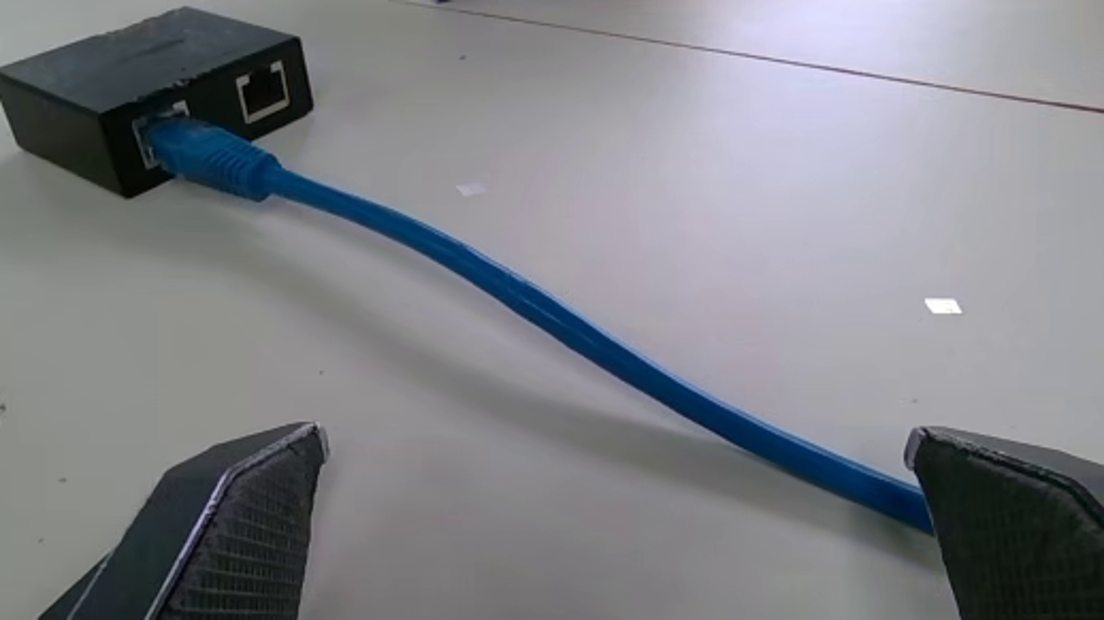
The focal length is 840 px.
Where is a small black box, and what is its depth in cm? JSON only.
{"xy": [79, 101], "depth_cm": 16.9}
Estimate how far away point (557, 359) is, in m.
0.13
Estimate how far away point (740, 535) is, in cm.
10.6
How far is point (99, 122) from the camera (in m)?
0.17
